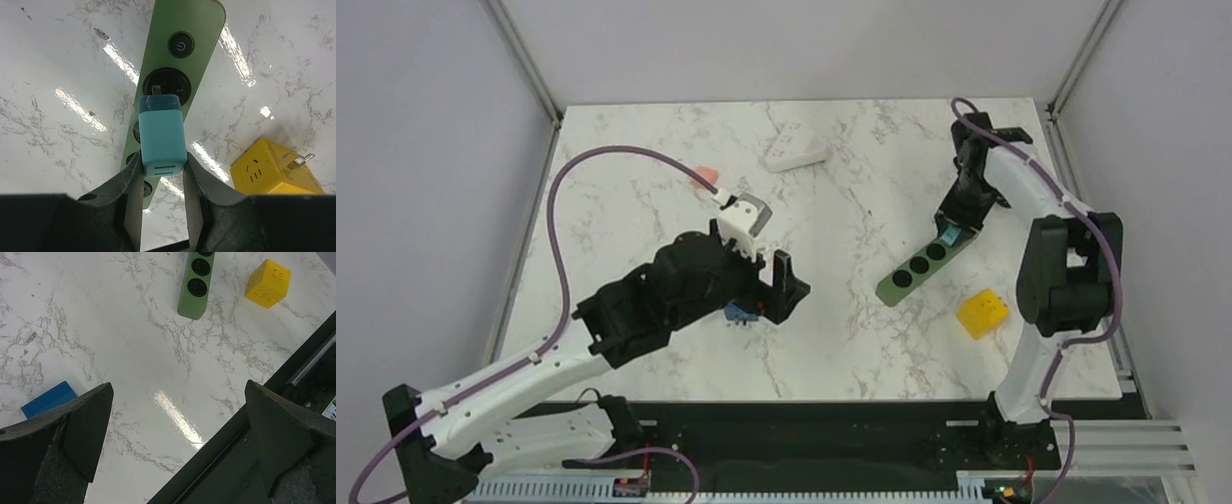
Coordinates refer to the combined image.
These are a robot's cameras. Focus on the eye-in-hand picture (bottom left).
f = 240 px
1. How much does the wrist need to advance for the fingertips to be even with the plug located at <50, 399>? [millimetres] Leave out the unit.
66
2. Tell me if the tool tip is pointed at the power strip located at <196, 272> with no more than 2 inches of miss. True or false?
false
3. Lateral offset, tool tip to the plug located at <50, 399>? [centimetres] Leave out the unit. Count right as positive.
-15.8
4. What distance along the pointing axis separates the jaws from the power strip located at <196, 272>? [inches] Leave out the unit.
12.4
